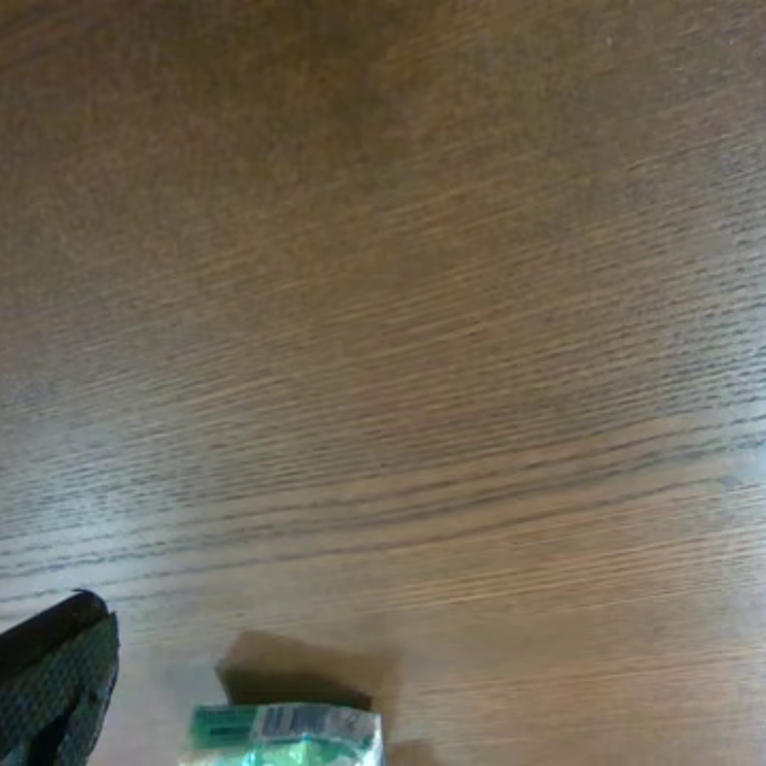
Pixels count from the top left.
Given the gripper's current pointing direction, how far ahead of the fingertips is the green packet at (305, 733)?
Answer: 10.4 centimeters
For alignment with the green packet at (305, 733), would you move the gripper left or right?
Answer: Left
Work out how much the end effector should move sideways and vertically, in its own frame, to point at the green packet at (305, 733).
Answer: Left: 5.1 centimeters, down: 15.1 centimeters
